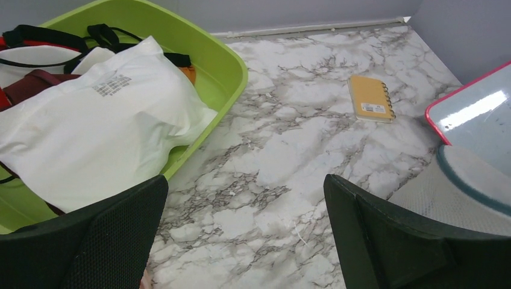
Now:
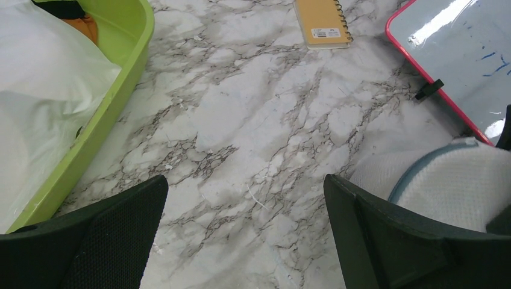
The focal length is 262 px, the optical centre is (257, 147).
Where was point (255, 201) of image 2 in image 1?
[300, 238]
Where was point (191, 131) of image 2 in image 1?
[254, 168]
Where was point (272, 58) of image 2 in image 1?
[326, 120]
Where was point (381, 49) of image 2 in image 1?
[420, 129]
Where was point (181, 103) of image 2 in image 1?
[249, 144]
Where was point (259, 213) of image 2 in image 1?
[301, 249]
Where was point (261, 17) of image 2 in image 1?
[320, 87]
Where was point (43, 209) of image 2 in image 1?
hidden
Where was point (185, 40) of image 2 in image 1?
[259, 95]
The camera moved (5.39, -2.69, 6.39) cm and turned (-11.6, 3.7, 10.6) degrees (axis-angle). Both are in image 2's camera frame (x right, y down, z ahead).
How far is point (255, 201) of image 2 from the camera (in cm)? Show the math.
Same point in image 1: (300, 238)
Lens distortion: small
Without the rotation = (300, 238) rotated by (11.6, -3.7, -10.6) degrees = (292, 174)
Shift in x = 292 − 255 = 37 px
Pixels from centre = 292 − 257 = 35 px
Depth = (focal length × move right − pixels from centre × move ahead) / shift = (262 × 5.39 − 35 × 6.39) / 37 = (1412.18 − 223.65) / 37 = 1188.53 / 37 = 32.1 cm
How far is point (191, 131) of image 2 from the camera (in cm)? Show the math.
Same point in image 1: (254, 168)
Lens distortion: small
Without the rotation = (254, 168) rotated by (11.6, -3.7, -10.6) degrees = (236, 117)
Shift in x = 236 − 191 = 45 px
Pixels from centre = 236 − 257 = -21 px
Depth = (focal length × move right − pixels from centre × move ahead) / shift = (262 × 5.39 − (-21) × 6.39) / 45 = (1412.18 − (-134.19)) / 45 = 1546.37 / 45 = 34.4 cm
